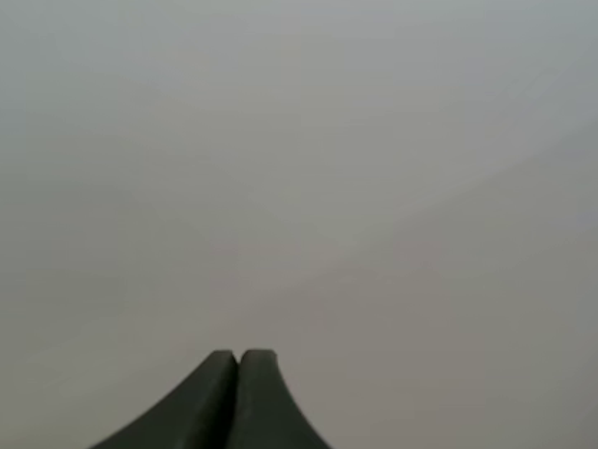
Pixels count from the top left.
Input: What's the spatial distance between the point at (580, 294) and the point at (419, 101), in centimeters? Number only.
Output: 18.7
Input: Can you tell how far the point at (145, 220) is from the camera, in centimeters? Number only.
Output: 36.5
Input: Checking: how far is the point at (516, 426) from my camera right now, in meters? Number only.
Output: 0.434
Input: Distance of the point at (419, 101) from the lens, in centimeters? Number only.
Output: 34.6
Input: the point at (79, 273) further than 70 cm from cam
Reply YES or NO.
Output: NO
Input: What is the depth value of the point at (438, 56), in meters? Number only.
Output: 0.338
